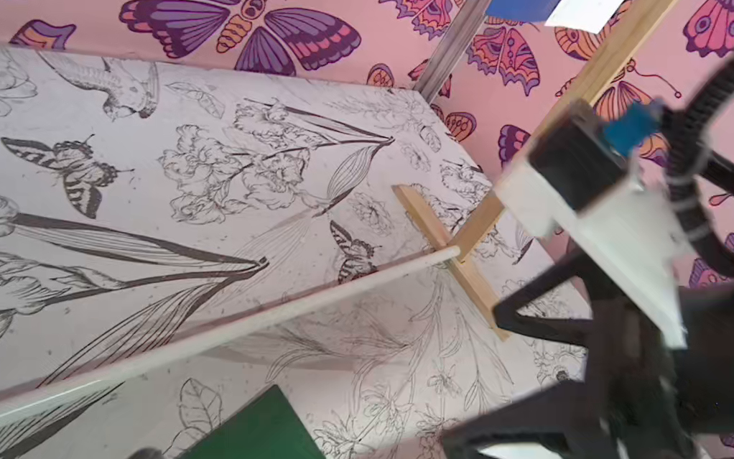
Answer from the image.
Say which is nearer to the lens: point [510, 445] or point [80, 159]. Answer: point [510, 445]
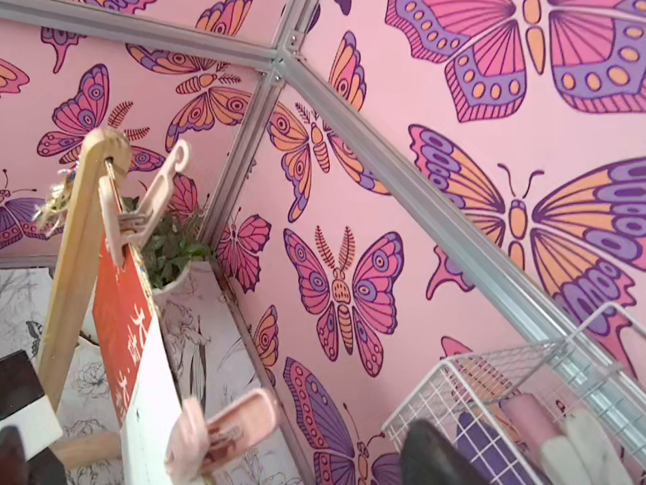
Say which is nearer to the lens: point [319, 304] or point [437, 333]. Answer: point [437, 333]
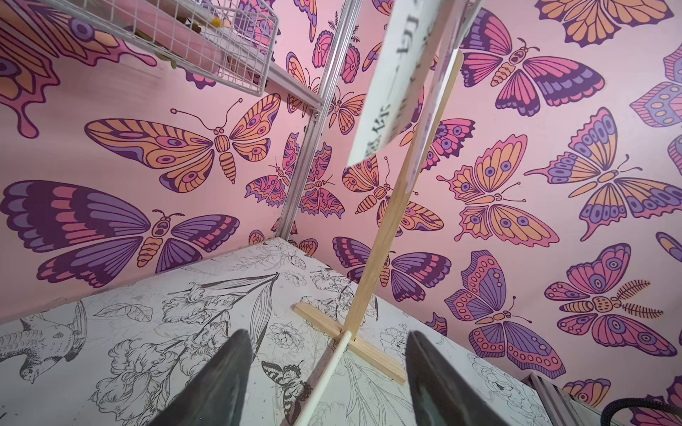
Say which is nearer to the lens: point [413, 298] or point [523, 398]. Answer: point [523, 398]
